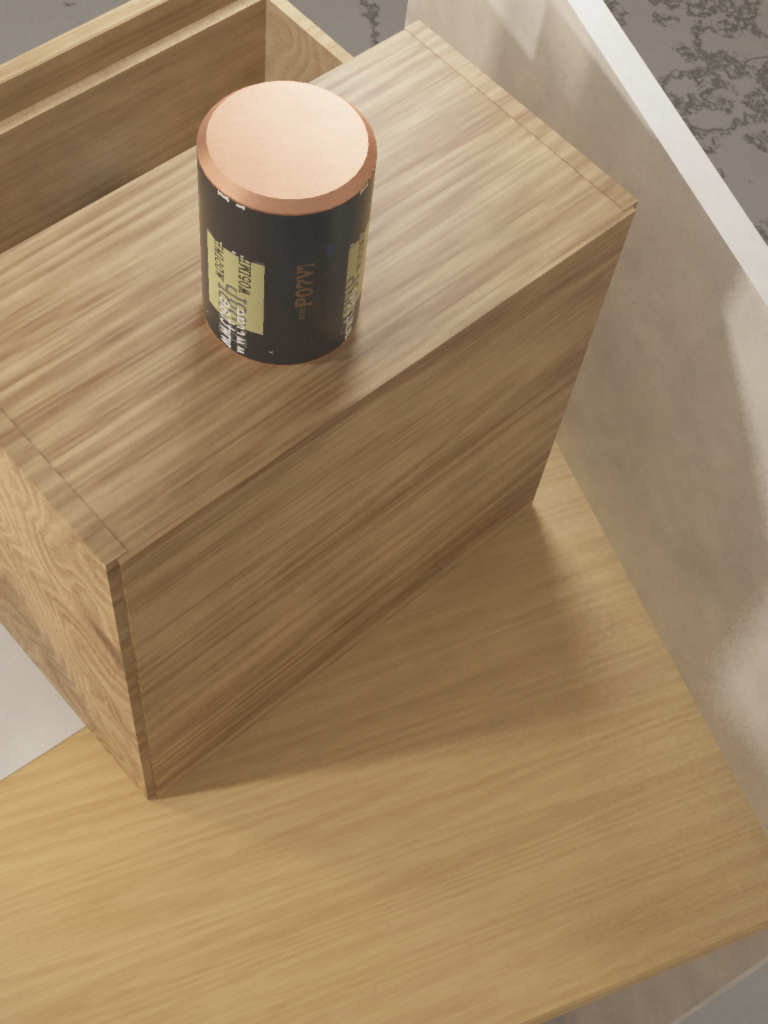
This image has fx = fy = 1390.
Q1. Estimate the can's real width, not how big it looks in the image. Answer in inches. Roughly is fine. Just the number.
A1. 3

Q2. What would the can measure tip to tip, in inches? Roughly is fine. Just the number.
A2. 5

